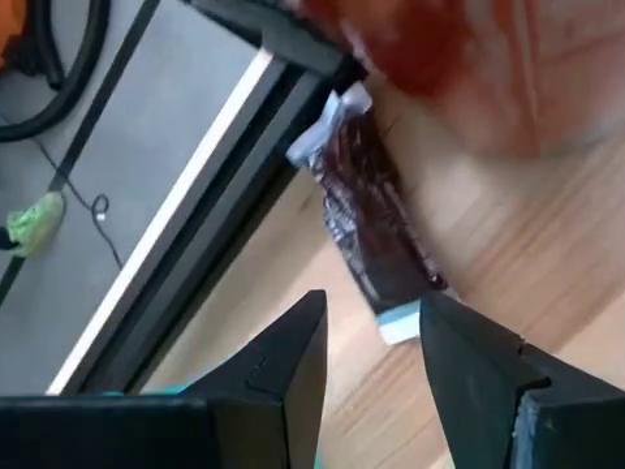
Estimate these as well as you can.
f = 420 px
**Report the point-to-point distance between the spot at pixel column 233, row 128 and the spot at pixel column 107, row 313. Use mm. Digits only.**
99

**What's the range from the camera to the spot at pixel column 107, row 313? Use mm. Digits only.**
184

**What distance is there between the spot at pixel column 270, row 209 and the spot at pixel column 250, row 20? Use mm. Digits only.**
63

